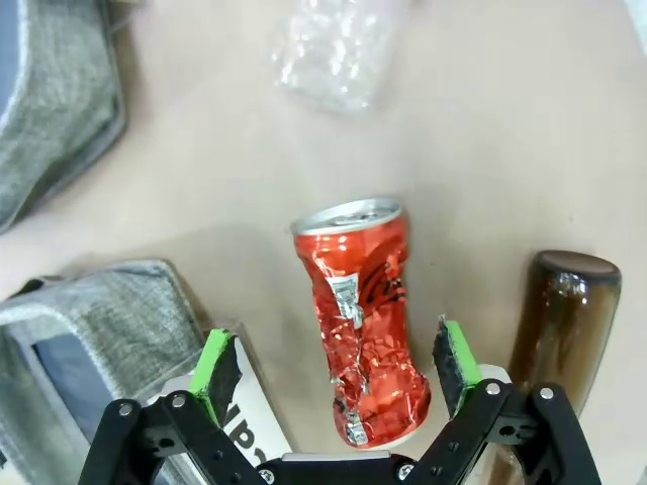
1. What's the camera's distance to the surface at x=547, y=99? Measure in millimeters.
about 160 mm
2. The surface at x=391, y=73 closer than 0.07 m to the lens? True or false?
false
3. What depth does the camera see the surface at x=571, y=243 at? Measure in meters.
about 0.175 m
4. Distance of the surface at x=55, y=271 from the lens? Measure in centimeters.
about 23.6 cm
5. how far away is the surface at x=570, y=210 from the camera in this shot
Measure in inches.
about 6.8 in
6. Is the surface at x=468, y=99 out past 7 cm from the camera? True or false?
true
